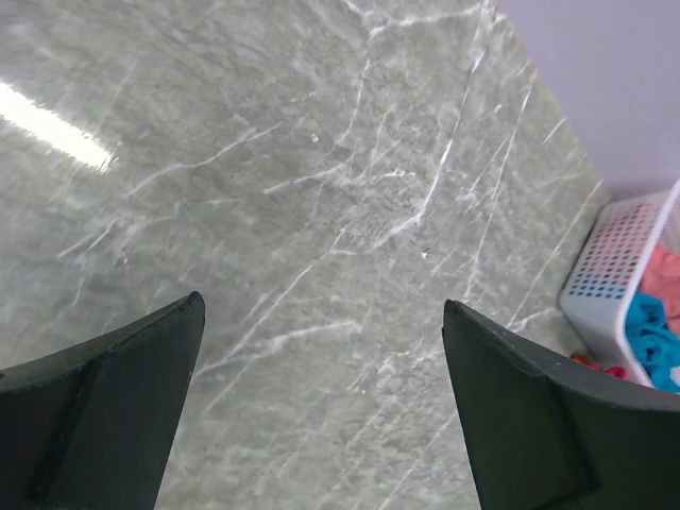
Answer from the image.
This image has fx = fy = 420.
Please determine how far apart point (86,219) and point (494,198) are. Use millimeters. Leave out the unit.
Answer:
429
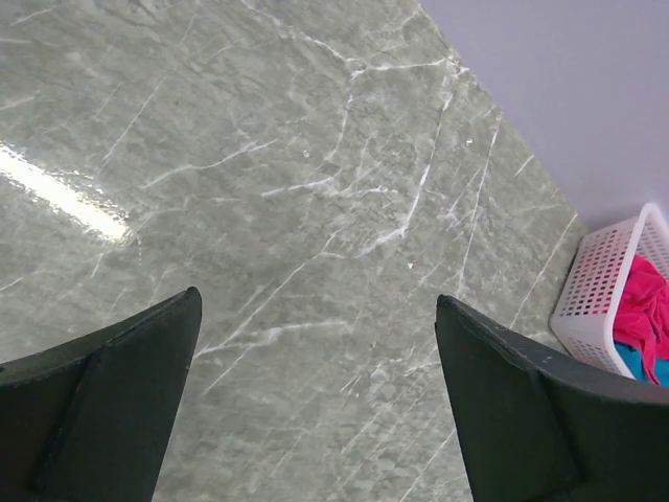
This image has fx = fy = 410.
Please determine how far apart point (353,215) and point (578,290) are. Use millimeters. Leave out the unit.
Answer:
404
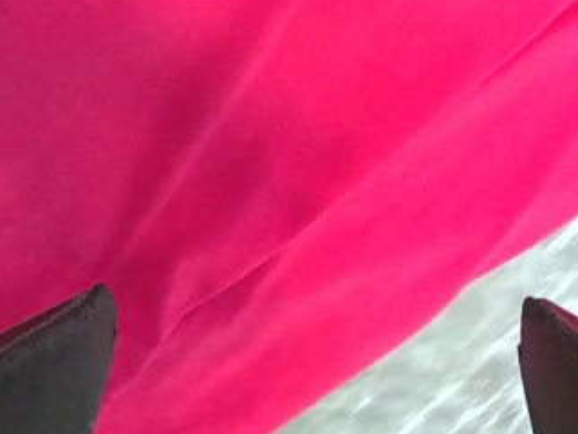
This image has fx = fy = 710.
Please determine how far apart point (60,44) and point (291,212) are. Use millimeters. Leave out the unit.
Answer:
89
